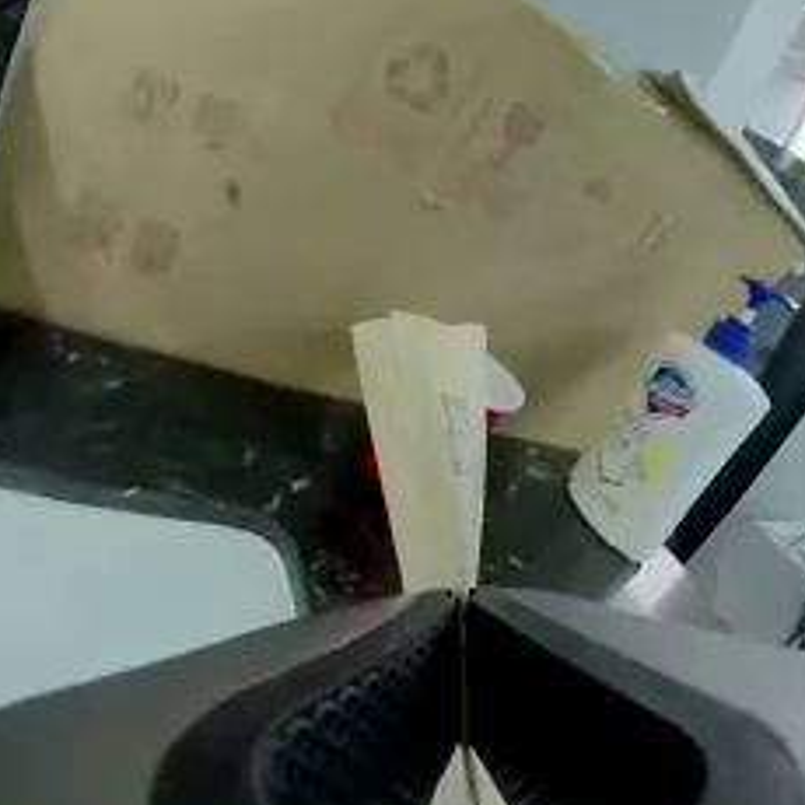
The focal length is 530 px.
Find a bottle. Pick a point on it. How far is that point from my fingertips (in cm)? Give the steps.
Where the fingertips would meet: pixel (478, 585), depth ≈ 11.0 cm
Bottle: pixel (673, 439), depth ≈ 31.5 cm
Forward = object depth - fingertip depth = 31.5 - 11.0 = 20.5 cm
Right of the fingertips ≈ 13.8 cm
Down from the fingertips ≈ 0.8 cm
Straight-line distance = √(forward² + right² + down²) = √(20.5² + 13.8² + 0.8²) = 24.7 cm
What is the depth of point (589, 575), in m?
0.303
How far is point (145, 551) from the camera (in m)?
0.184
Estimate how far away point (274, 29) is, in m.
0.212
